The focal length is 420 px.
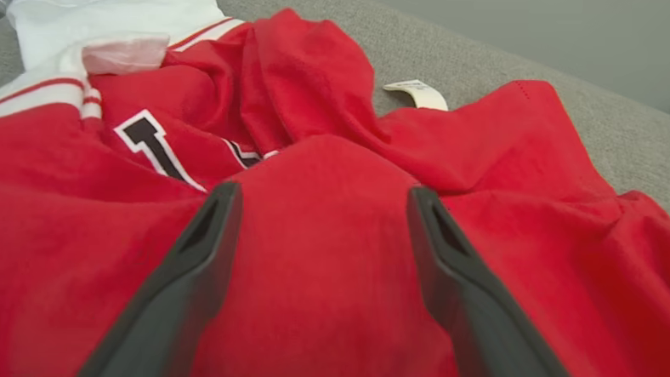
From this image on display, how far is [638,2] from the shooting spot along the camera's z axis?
17.25 inches

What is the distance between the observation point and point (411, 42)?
0.206 metres

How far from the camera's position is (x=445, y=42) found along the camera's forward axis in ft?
0.687

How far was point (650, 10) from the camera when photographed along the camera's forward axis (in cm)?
44.2

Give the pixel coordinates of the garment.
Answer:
[321, 308]

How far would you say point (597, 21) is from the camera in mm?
467

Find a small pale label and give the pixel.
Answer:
[416,95]

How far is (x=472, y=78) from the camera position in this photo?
7.79 inches

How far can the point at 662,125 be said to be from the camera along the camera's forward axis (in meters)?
0.203

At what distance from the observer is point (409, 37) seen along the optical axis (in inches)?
8.16
